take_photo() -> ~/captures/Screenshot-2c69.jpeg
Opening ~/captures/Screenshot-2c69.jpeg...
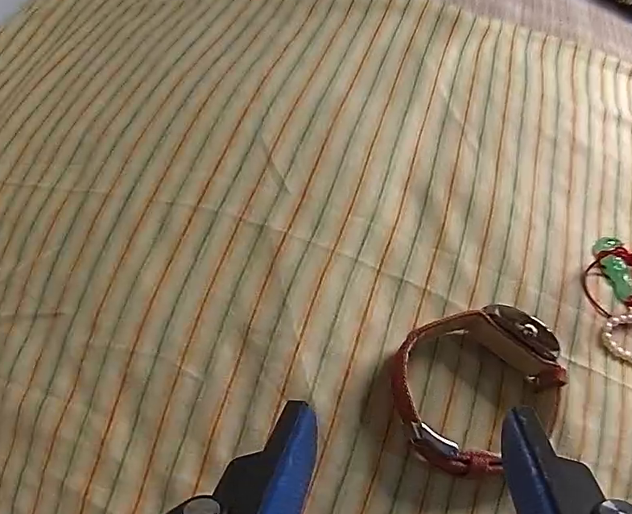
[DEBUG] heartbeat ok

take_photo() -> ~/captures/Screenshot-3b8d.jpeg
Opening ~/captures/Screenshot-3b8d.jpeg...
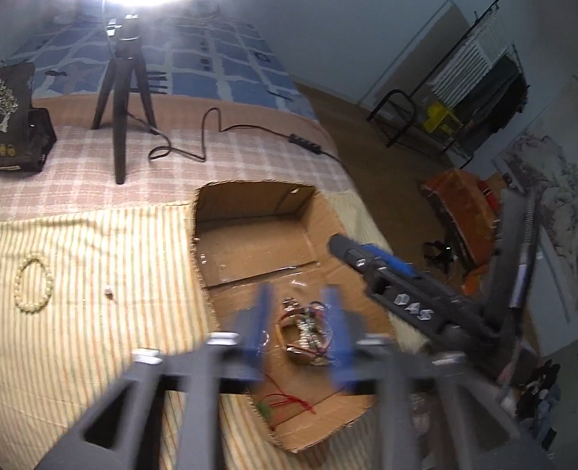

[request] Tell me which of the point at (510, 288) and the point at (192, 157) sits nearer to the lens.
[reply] point at (510, 288)
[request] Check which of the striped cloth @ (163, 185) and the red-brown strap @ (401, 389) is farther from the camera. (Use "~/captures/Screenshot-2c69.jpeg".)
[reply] striped cloth
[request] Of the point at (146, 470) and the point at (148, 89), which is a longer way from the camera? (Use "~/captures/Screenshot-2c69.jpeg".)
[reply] point at (148, 89)
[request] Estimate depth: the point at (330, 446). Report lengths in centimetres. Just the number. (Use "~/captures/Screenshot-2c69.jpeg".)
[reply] 15.7
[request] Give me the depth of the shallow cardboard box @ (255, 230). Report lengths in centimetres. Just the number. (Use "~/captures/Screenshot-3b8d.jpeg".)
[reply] 31.8
